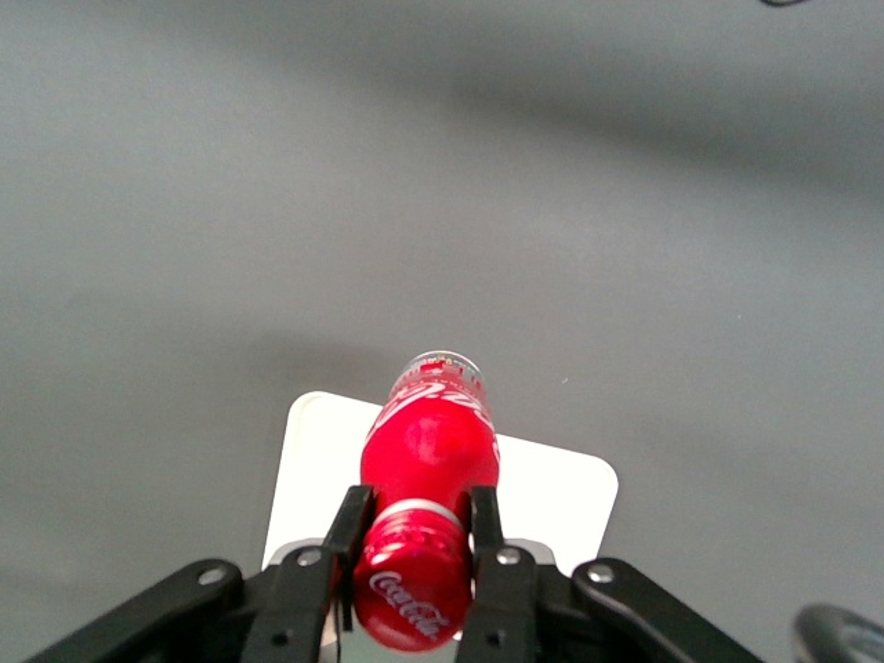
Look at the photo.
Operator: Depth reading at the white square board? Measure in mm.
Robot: Depth: 601 millimeters.
